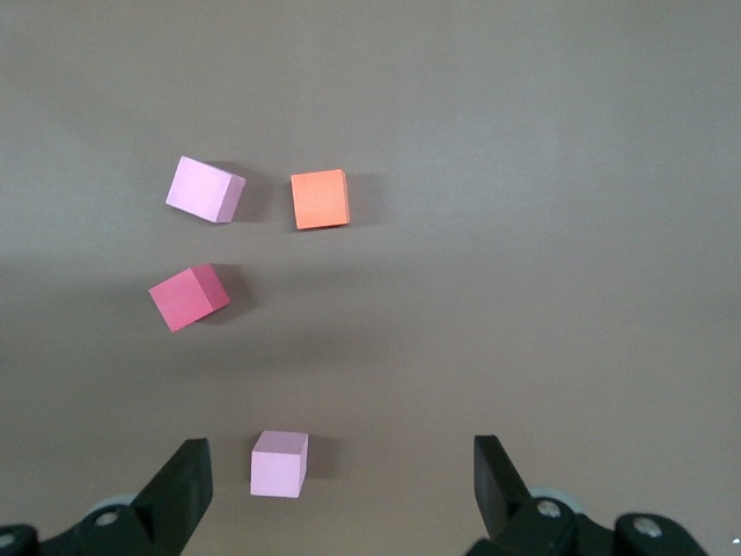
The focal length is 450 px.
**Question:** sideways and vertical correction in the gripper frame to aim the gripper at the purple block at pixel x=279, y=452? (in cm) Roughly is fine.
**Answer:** left 10 cm, then down 21 cm

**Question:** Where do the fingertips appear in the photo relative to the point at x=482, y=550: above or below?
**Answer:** above

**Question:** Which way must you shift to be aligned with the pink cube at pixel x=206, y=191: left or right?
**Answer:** left

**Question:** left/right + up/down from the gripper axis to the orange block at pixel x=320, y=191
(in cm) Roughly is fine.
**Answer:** left 5 cm, then up 12 cm

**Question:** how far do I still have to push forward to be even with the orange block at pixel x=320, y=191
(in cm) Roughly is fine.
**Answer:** around 37 cm

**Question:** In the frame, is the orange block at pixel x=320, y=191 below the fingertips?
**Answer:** no

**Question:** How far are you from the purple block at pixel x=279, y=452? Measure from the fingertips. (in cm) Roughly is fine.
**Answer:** around 45 cm

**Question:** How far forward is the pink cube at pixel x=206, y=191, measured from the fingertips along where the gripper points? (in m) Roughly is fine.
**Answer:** around 0.37 m

